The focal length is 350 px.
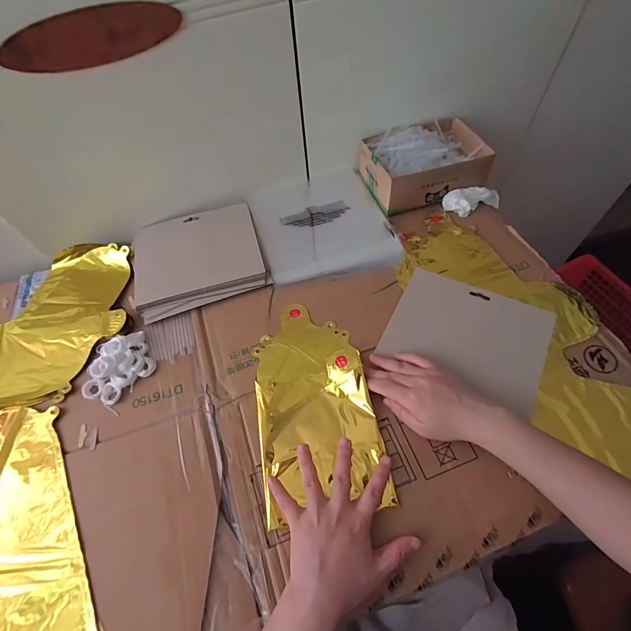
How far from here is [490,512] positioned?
14.42 inches

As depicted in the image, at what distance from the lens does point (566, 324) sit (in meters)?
0.47

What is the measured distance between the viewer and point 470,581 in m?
0.44

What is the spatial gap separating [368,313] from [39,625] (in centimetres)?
48.5

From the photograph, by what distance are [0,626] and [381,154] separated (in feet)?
2.42

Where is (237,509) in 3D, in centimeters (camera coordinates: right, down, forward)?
(-8.5, 21.2, 38.4)

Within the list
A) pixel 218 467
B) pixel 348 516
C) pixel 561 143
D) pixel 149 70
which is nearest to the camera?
pixel 348 516

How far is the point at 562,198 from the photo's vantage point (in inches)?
46.76

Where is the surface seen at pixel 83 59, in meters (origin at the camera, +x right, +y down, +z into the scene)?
(-0.264, -0.292, 0.400)

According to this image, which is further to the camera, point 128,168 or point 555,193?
point 555,193

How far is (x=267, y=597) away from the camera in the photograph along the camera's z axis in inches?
13.51

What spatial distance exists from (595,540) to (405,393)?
0.694 ft

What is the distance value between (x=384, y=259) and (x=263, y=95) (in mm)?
382

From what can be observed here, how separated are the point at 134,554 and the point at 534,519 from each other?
415 millimetres

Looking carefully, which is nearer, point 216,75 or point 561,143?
point 216,75

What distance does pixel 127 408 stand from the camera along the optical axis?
0.45 m

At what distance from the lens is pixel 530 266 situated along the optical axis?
0.52 meters

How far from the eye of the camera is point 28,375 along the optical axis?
1.544 feet

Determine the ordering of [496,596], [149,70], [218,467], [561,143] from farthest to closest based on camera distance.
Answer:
[561,143] → [149,70] → [496,596] → [218,467]

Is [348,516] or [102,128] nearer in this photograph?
[348,516]

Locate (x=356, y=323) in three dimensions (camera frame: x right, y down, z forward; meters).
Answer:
(0.057, 0.011, 0.490)

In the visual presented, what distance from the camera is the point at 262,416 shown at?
0.43 m

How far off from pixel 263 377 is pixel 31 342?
345 millimetres
